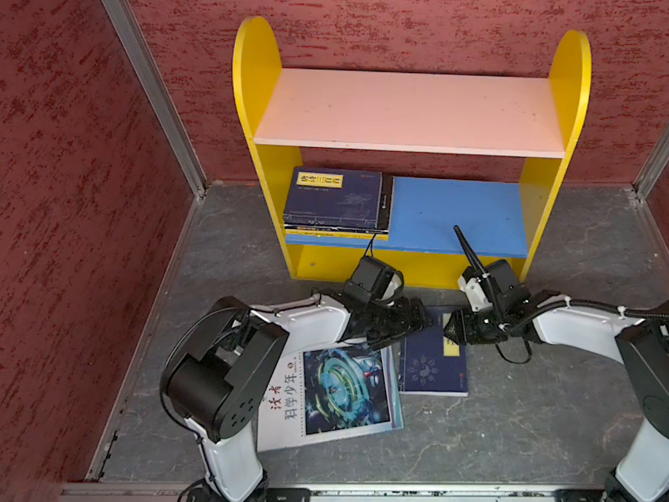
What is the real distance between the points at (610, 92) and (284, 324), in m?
0.918
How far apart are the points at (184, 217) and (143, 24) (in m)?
0.475
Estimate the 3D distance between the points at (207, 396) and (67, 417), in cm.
49.1
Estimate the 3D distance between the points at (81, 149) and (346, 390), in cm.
64.4
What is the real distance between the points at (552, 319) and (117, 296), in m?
0.826
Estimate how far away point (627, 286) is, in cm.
105.0
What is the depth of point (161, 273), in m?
1.111
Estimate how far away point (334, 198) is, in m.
0.957
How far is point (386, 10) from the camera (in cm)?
91.4
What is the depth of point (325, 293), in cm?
70.8
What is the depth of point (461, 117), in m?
0.778
